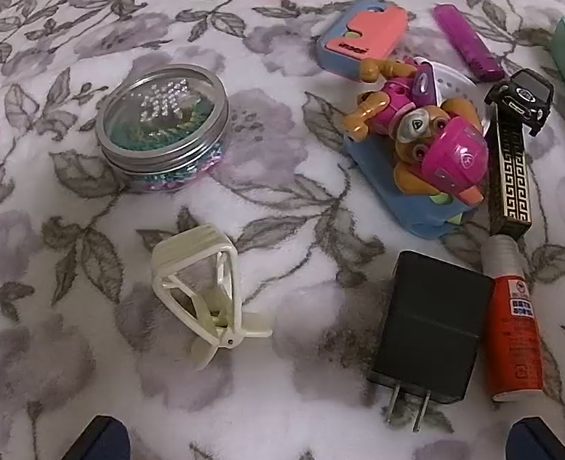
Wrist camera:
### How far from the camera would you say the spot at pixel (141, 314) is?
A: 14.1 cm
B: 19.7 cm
B: 19.7 cm

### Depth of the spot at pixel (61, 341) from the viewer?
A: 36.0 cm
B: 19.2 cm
B: 19.2 cm

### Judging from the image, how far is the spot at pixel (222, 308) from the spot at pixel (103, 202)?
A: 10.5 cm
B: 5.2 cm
A: 10.5 cm

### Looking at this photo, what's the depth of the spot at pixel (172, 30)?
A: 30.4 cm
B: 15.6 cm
A: 30.4 cm

